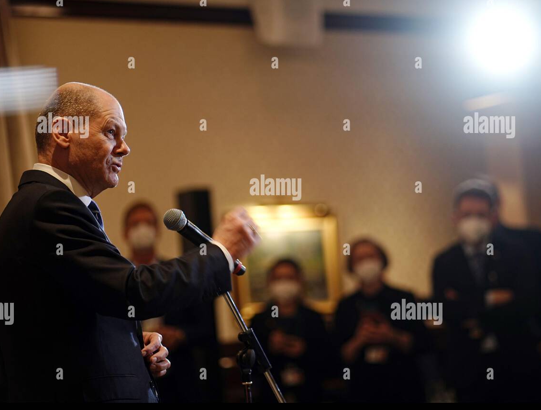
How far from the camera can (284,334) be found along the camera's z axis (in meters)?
3.37

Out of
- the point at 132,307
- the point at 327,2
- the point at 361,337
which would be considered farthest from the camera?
the point at 327,2

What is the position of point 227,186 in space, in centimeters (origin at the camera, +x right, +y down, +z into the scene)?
(-26, -11, 392)

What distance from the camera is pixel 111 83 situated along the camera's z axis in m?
3.66

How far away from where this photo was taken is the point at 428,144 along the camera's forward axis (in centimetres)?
444

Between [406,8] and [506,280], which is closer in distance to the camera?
[506,280]

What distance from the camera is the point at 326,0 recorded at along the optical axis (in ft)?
13.5

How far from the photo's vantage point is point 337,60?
13.8 feet

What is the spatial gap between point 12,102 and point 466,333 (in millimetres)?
2550

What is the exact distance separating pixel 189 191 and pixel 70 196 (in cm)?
208

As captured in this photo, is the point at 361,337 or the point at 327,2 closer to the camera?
the point at 361,337

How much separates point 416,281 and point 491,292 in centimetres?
84

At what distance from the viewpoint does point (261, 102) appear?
404 cm

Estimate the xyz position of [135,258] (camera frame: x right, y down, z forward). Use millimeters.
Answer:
(-707, 278, 3431)

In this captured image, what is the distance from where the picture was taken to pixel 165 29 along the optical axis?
381cm

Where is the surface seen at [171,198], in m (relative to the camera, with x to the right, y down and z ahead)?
(-0.56, -0.04, 3.74)

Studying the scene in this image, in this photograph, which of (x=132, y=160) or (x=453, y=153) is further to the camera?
(x=453, y=153)

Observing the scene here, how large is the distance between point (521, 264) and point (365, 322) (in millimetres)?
869

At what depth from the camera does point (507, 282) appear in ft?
11.0

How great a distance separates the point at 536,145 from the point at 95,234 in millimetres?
3928

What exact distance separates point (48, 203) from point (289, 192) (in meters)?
2.68

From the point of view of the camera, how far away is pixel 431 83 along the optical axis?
14.5 ft

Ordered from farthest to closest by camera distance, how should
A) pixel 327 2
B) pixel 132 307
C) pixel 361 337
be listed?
pixel 327 2 > pixel 361 337 > pixel 132 307
